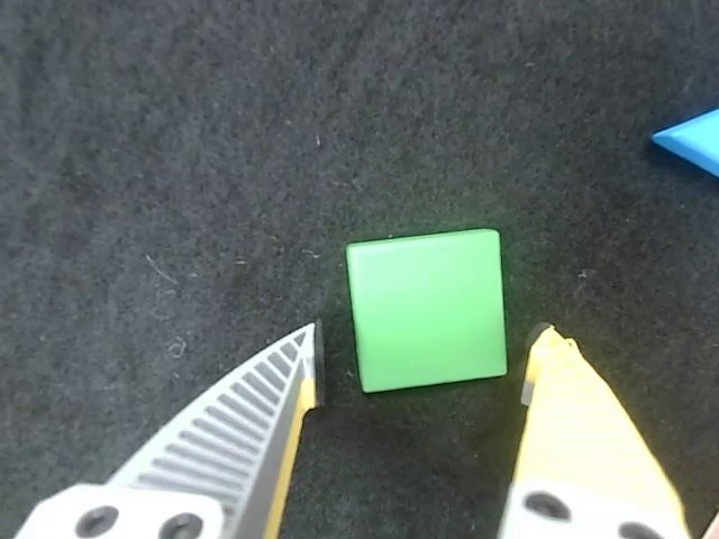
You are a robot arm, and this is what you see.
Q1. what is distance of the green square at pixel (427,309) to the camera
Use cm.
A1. Somewhere near 12.7 cm.

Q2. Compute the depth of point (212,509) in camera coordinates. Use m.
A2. It's roughly 0.073 m from the lens.

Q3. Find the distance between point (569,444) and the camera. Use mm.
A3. About 88 mm from the camera.

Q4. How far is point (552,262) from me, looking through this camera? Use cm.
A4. Maybe 13.8 cm.

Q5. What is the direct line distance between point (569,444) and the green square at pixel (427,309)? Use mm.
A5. About 48 mm.

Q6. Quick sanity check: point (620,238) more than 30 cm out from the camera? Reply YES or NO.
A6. NO.

